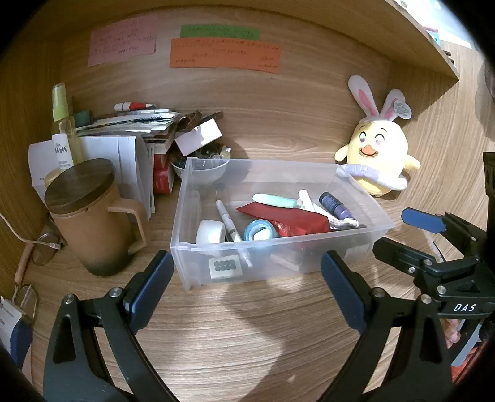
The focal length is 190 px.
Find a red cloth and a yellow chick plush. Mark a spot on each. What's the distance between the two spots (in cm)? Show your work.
Red cloth: pixel (289, 221), depth ≈ 23.0 cm
Yellow chick plush: pixel (377, 155), depth ≈ 31.6 cm
Offset in the image plane ≈ 24.4 cm
Depth offset = 31.6 − 23.0 = 8.6 cm
Straight-line distance = √(offset in the image plane² + depth offset²) = √(24.4² + 8.6²) = 25.9 cm
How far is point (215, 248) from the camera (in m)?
0.146
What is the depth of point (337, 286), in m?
0.086
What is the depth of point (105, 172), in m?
0.144
